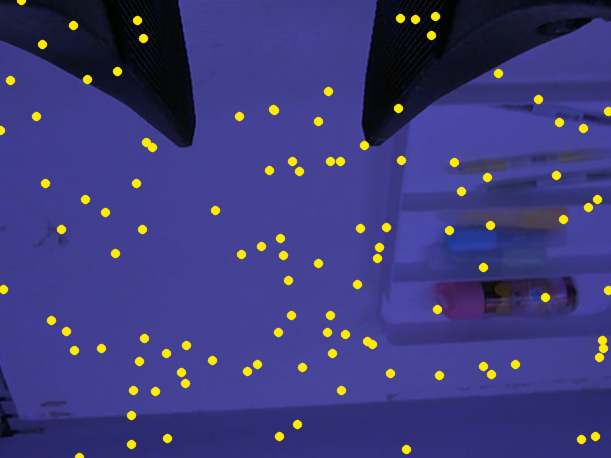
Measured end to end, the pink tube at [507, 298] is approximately 138 millimeters.
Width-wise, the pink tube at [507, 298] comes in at 36 millimeters.
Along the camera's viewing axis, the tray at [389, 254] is 543 millimeters out.
